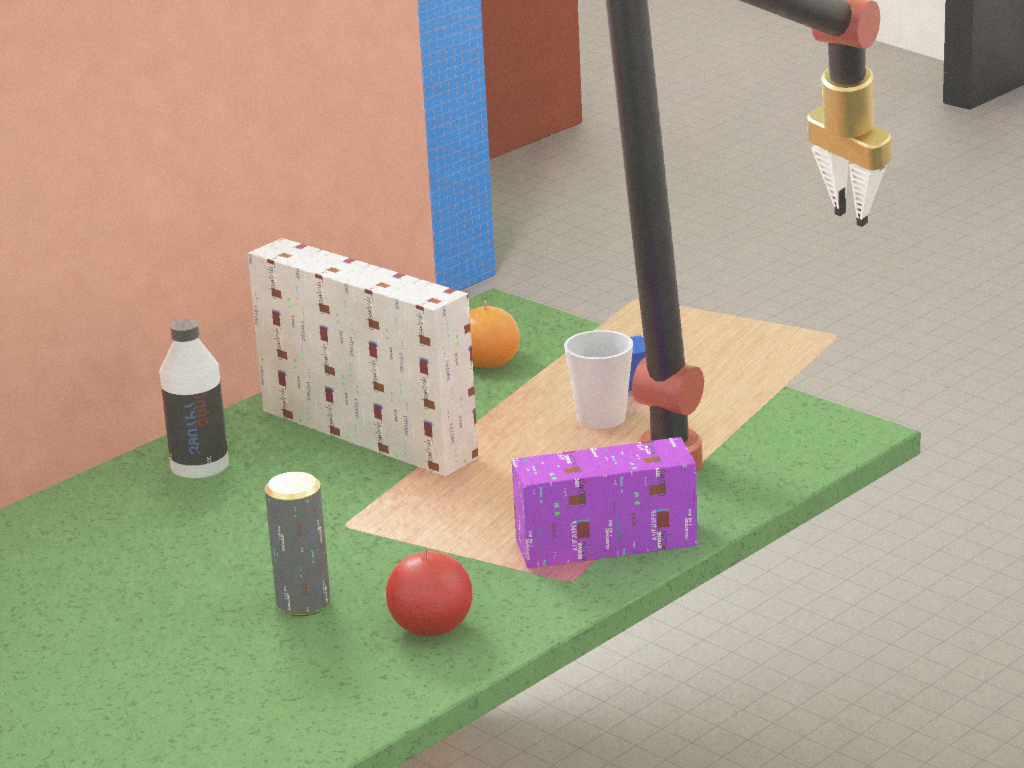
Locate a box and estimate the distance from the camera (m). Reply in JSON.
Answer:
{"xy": [365, 354], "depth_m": 2.743}

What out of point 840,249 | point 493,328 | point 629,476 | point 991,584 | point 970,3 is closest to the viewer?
point 629,476

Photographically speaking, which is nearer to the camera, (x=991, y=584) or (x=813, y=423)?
(x=813, y=423)

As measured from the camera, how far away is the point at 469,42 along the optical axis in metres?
4.763

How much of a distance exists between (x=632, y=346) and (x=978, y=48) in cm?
310.2

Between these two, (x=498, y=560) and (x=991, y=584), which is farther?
(x=991, y=584)

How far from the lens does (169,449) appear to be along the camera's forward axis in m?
2.761

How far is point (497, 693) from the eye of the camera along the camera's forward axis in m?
2.361

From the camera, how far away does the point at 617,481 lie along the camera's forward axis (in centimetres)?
251.8

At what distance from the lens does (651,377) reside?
2.665 meters

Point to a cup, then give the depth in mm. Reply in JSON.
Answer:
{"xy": [599, 376], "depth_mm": 2778}

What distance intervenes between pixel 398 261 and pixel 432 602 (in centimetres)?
91.0

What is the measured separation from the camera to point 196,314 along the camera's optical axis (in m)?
2.999

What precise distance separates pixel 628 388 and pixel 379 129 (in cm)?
49.3

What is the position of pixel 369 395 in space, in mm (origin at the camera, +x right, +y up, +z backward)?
(-154, -12, -2763)

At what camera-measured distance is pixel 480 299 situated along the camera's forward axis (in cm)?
315.7

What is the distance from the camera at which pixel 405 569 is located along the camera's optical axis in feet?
7.894

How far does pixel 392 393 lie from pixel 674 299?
332 mm

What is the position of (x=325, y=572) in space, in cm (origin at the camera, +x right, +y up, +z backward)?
(-18.0, -18.2, -247.2)
